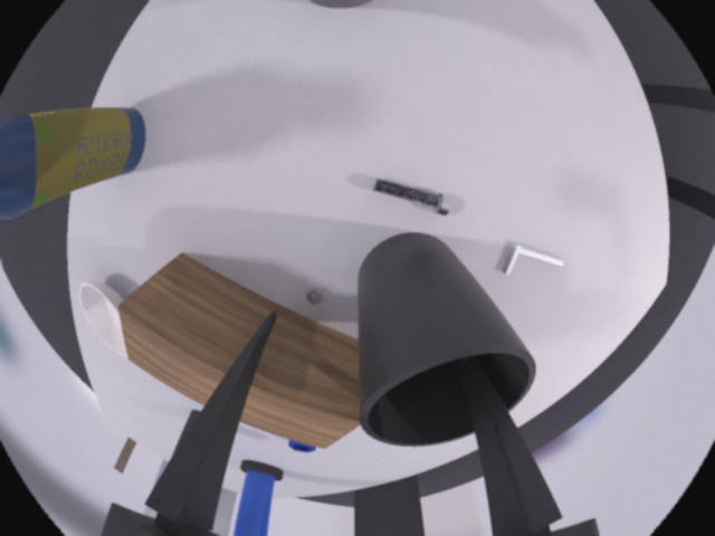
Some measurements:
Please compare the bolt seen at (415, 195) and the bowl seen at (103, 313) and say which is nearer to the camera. I'd say the bolt.
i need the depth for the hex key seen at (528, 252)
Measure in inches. It's about 5.7 inches away.
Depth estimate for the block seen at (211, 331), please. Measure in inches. 4.6 inches, roughly.
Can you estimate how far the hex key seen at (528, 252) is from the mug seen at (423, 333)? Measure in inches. Roughly 5.0 inches.
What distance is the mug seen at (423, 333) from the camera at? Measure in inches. About 2.8 inches from the camera.
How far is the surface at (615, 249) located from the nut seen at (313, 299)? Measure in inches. Looks like 11.4 inches.
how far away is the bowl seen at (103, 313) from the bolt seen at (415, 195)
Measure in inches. Looks like 13.1 inches.
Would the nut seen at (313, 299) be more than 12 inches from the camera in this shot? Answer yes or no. no
